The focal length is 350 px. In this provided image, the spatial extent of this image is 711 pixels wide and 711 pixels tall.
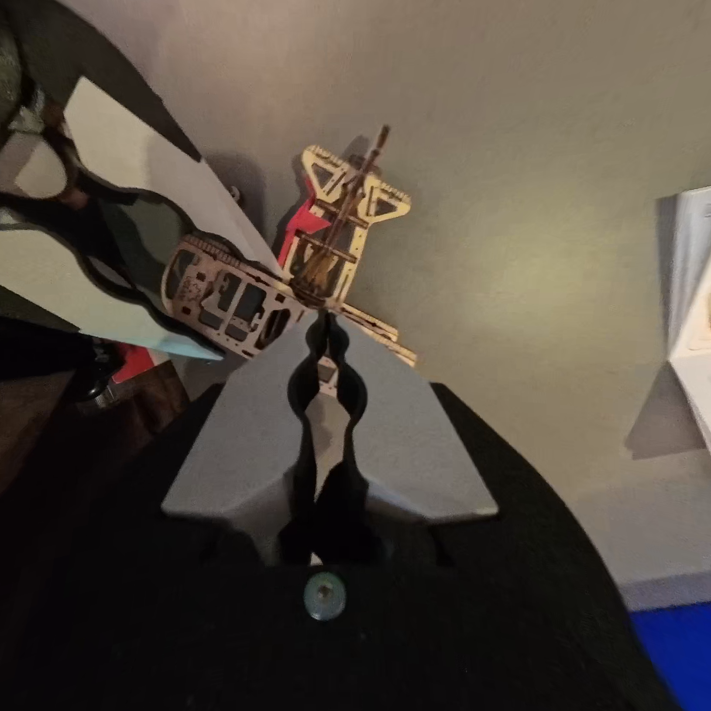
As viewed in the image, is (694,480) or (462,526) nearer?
(462,526)

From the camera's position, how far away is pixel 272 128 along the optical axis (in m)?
0.195

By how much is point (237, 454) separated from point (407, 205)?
0.513 feet

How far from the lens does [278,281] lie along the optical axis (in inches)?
6.54

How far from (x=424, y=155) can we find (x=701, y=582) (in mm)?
340

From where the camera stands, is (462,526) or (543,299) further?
(543,299)

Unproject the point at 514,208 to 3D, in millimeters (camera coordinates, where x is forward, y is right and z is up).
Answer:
(199, 86, 81)

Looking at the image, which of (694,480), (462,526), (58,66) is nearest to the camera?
(462,526)

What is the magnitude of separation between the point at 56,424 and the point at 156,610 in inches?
8.60

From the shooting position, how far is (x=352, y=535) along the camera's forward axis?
1.153 ft

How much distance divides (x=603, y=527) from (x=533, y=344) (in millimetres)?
145

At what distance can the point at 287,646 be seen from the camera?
1.76 inches

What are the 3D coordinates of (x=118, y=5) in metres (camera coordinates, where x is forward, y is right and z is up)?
(0.181, -0.130, 0.192)

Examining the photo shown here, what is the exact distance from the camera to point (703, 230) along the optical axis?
0.617 ft

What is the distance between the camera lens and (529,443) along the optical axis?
0.794ft

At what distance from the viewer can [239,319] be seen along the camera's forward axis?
16.9cm

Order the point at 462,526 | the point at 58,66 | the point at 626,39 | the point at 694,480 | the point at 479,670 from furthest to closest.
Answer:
the point at 694,480
the point at 626,39
the point at 58,66
the point at 462,526
the point at 479,670

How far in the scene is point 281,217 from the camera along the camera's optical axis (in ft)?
0.689

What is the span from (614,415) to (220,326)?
0.241m

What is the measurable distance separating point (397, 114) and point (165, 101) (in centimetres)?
13.3

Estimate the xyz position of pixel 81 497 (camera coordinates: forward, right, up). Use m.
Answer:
(0.192, -0.158, -0.081)

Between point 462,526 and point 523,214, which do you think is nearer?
point 462,526

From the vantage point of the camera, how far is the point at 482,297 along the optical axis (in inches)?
8.48
